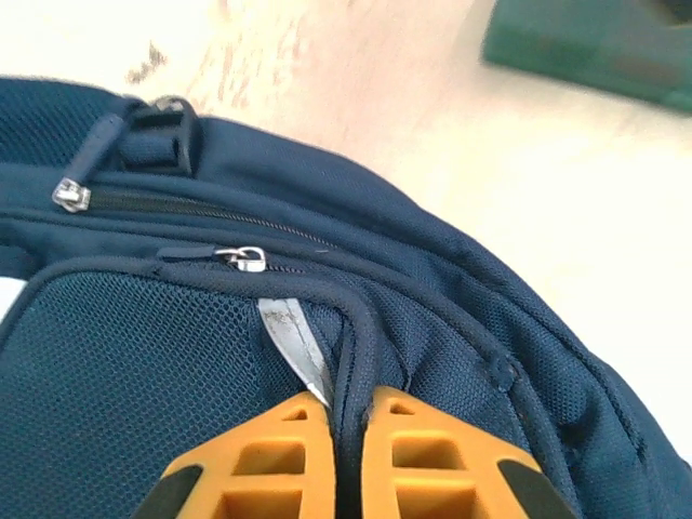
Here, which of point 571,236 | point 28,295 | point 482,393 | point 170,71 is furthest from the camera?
point 170,71

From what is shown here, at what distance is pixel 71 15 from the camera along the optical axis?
27.4cm

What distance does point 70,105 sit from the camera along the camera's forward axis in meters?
0.166

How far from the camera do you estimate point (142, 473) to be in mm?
105

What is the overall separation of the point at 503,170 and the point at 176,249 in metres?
0.150

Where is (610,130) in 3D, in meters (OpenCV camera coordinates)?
(0.128, -0.060, 0.198)

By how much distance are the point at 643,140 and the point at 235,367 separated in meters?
0.207

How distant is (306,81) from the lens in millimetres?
231

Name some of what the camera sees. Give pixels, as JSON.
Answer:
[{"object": "navy mesh student bag", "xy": [131, 401]}]

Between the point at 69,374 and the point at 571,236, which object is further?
the point at 571,236

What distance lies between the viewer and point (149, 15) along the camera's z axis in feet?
0.868

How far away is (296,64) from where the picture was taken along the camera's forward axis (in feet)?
0.774

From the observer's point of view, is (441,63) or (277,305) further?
(441,63)

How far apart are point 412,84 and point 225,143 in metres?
0.112

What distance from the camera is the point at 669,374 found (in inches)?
6.38

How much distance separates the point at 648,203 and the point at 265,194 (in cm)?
16.6

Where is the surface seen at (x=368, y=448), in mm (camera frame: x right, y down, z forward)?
(4, 30, 67)

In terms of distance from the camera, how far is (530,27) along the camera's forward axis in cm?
20.0
